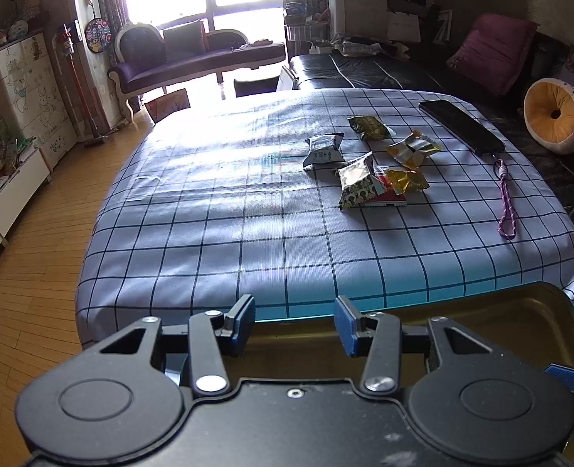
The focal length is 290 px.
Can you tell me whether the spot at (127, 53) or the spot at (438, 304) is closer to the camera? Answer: the spot at (438, 304)
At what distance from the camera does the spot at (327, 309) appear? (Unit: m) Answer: about 0.224 meters
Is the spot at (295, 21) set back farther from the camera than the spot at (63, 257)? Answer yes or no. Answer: yes
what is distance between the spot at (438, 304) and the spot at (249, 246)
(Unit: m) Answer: about 0.174 meters
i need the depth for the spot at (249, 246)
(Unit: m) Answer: about 0.273 meters
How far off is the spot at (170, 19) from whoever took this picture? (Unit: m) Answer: about 2.211 meters
